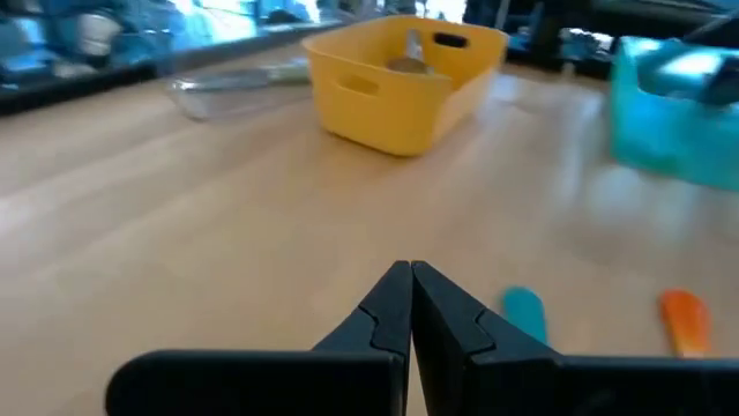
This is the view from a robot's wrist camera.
foreground pick, the spot at pixel 94,131 vs the spot at pixel 310,234	the spot at pixel 310,234
the spot at pixel 550,340-to-spot at pixel 596,276 depth gap	3.9cm
deeper of the spot at pixel 142,301 and the spot at pixel 101,84	the spot at pixel 101,84
Euclidean distance the spot at pixel 310,234 to the spot at pixel 550,340	15.9cm
